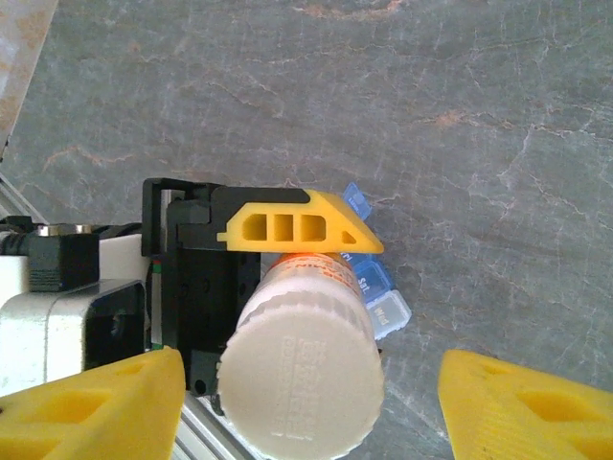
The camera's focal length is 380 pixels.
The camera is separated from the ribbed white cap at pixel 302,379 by 3.2 inches.
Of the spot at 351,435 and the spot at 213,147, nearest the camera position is the spot at 351,435.
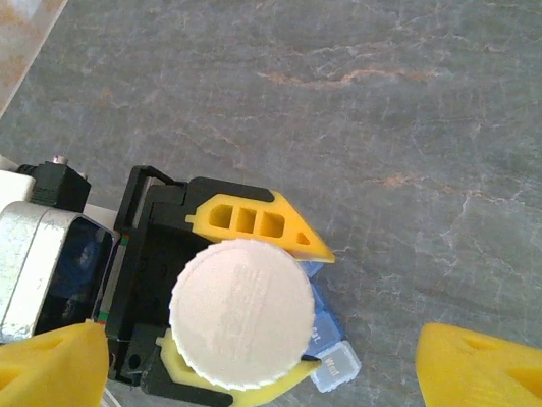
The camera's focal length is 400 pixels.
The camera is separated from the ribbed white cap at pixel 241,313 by 4.3 inches.
